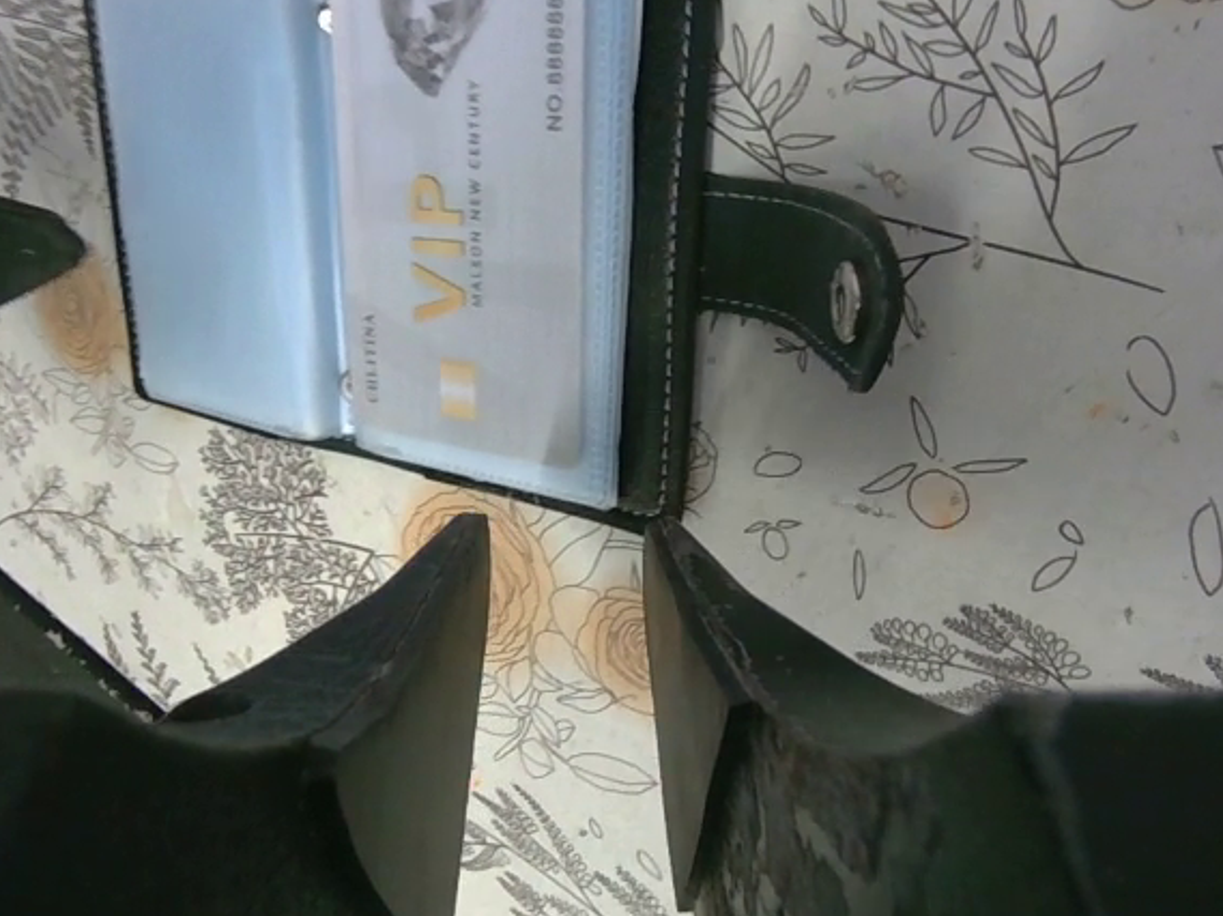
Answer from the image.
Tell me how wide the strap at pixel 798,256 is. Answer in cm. The strap at pixel 798,256: about 2.1 cm.
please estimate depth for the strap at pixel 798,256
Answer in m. Roughly 0.141 m from the viewpoint.
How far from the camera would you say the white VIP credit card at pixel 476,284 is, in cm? Close to 16.7 cm.
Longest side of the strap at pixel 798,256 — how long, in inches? I'd put the strap at pixel 798,256 at 1.4 in.
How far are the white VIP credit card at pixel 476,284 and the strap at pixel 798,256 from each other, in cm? Around 5.8 cm, point to point.
